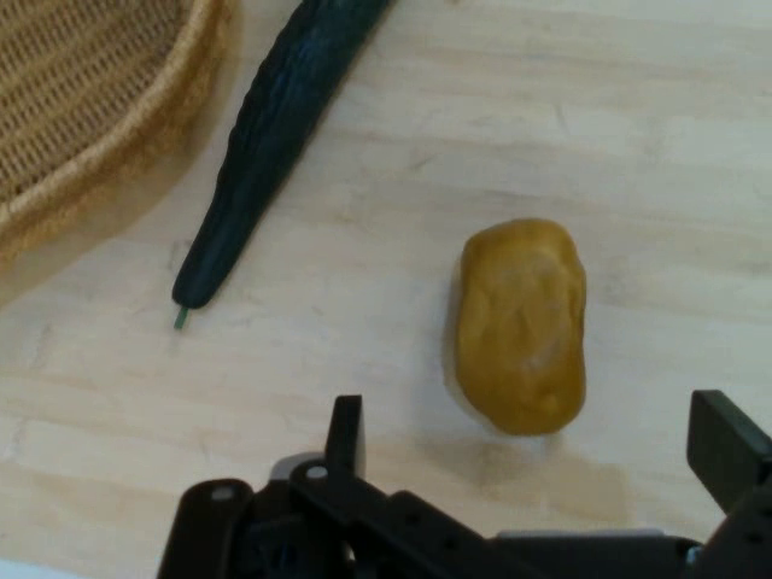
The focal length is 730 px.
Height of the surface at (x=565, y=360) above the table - 46 mm.
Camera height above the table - 351 mm.
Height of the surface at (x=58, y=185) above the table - 78 mm.
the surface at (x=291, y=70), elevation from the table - 35 mm.
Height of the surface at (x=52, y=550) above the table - 0 mm.
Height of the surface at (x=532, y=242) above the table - 48 mm.
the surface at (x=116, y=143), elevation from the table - 78 mm.
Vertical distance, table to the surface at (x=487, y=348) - 46 mm.
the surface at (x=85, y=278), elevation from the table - 0 mm.
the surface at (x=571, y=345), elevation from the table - 46 mm.
